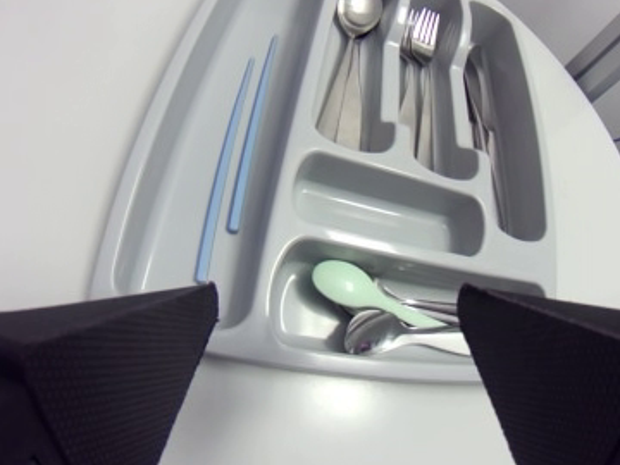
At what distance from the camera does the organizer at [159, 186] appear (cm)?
about 22.5 cm

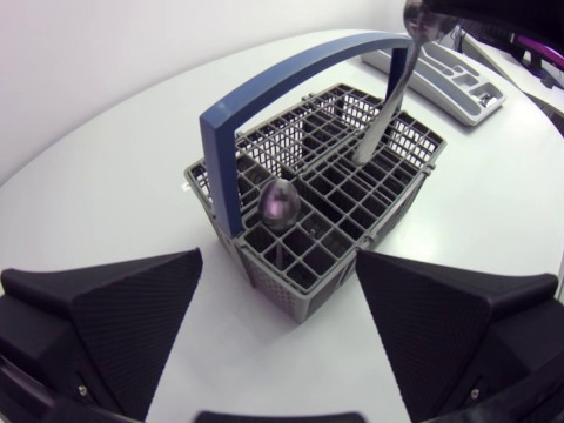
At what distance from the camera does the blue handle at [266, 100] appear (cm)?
about 12.3 cm

